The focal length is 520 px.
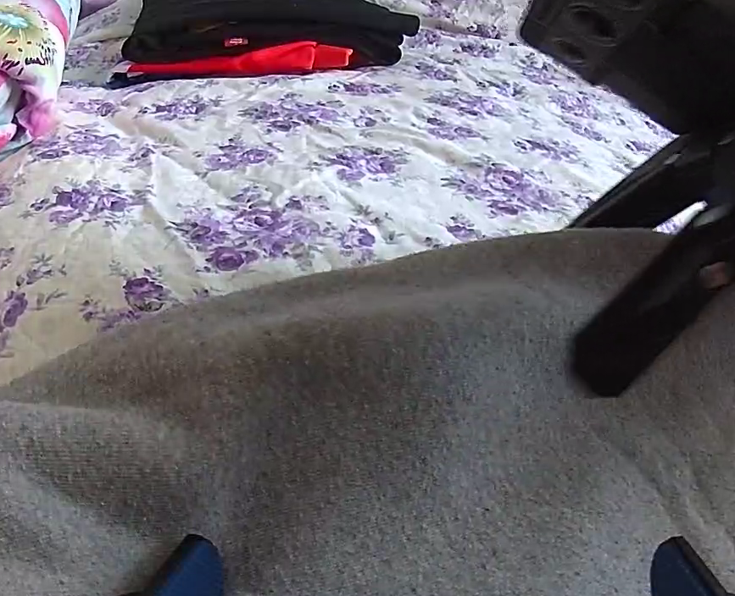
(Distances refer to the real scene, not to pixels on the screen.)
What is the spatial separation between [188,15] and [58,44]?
0.506ft

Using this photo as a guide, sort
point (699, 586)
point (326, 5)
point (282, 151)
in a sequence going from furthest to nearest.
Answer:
point (326, 5), point (282, 151), point (699, 586)

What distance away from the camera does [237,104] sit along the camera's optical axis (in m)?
0.374

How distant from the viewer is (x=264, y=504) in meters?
0.110

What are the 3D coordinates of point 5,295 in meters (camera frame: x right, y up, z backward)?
(-0.146, 0.009, -0.175)

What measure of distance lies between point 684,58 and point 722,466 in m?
0.144

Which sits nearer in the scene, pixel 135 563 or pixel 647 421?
pixel 135 563

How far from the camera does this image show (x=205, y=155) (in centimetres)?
30.6

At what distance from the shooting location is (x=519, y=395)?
0.142 metres

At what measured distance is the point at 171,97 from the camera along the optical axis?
38.4 centimetres

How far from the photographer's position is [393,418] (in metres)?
0.130

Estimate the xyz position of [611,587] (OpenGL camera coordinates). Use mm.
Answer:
(60, -71, -105)

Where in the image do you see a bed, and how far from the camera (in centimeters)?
(288, 182), 28.4 centimeters

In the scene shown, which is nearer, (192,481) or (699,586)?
(699,586)

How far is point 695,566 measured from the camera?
76 mm

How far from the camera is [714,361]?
160mm

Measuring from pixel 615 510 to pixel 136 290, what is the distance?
182 mm

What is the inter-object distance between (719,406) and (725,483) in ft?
0.096
